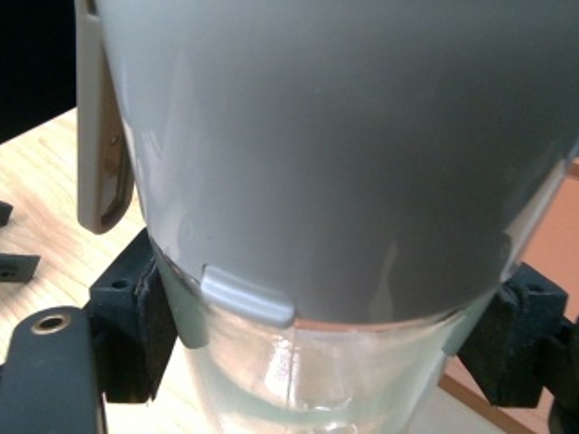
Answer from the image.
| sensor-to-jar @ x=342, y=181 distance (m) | 0.043 |
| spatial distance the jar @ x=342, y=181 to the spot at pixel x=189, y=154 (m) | 0.018 |
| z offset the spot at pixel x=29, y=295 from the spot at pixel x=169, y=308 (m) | 0.236 |
